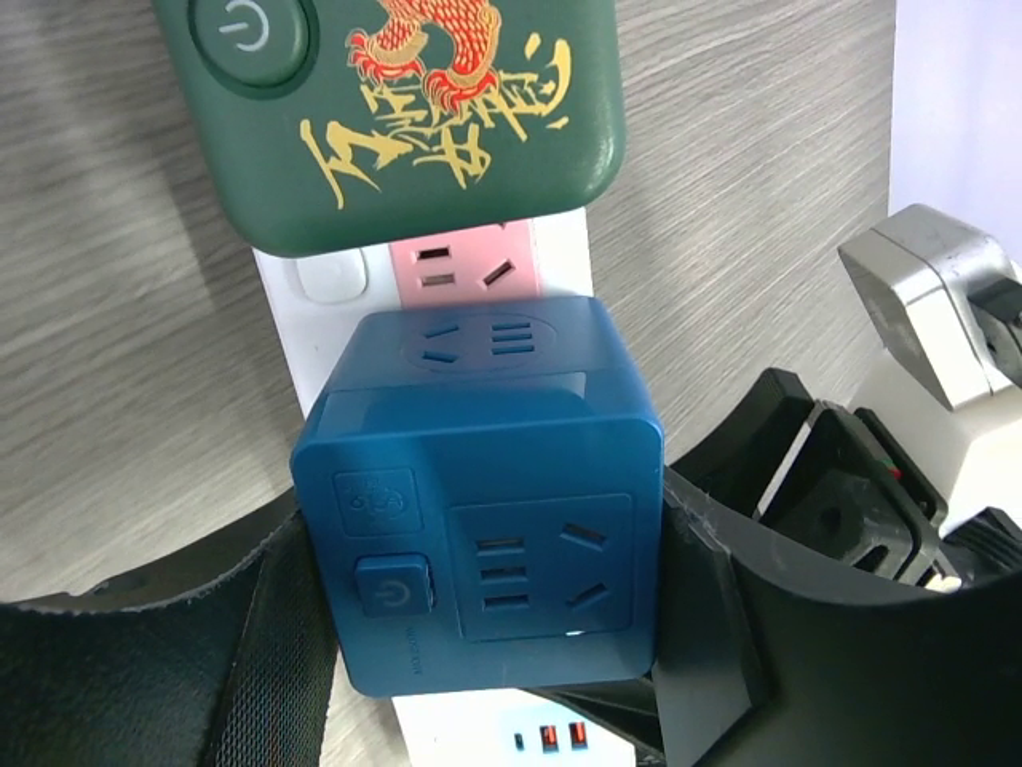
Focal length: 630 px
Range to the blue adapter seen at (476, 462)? It's roughly 9.6cm from the lens.
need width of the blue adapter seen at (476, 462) Close to 5.7cm.
